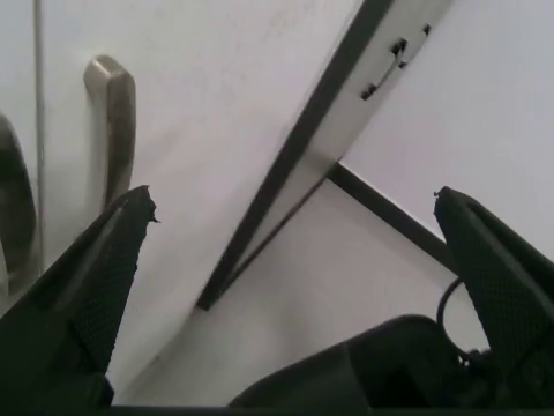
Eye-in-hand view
Question: From the camera, how far is point 336,258?
[A] 101.8 cm
[B] 187.3 cm
Answer: [A]

Question: From the camera, how far is point 274,338?
[A] 161.7 cm
[B] 39.3 cm
[C] 327.9 cm
[D] 79.8 cm
Answer: [D]

Question: From the camera, how far is point 335,332?
[A] 42.0 cm
[B] 20.2 cm
[C] 87.5 cm
Answer: [C]

